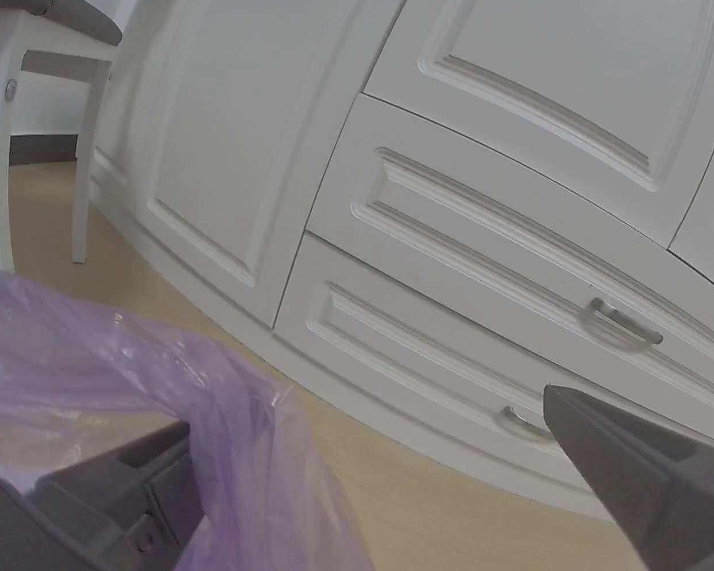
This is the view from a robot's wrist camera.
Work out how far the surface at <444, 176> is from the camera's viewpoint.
29.3 centimetres

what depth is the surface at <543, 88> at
22.6 centimetres

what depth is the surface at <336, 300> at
40.5 centimetres

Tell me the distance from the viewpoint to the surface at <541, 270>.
28.3 centimetres

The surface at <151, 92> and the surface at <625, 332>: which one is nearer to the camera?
the surface at <625, 332>

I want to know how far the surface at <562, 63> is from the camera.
20.8 centimetres

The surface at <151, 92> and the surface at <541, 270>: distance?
69.7 centimetres

